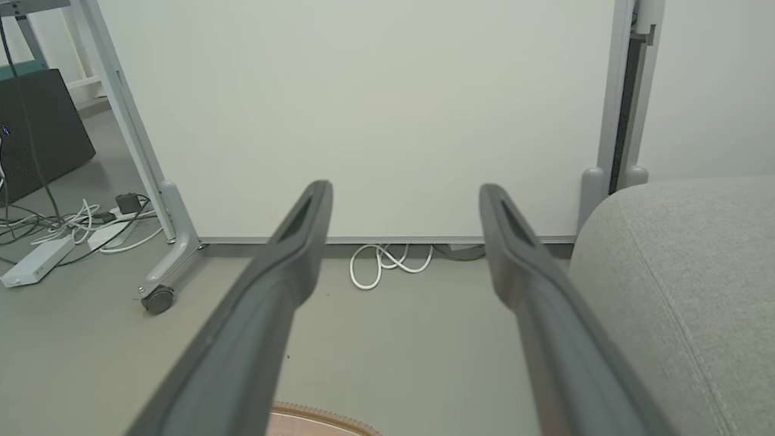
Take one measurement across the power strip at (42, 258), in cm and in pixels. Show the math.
True size ≈ 21.9 cm
Edge pixels: (9, 287), (72, 234)
Apparent size = √((72 - 9)² + (287 - 234)²) = 82 px
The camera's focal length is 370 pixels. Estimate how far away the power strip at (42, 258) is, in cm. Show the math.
Distance from the camera = focal length · true size / apparent size = 370 · 21.9 / 82 = 98.8 cm
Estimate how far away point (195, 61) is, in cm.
74.9
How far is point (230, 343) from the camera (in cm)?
6.2
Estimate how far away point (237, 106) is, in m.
0.781
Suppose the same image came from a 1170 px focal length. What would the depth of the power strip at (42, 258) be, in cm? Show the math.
Distance from the camera = focal length · true size / apparent size = 1170 · 21.9 / 82 = 312.5 cm
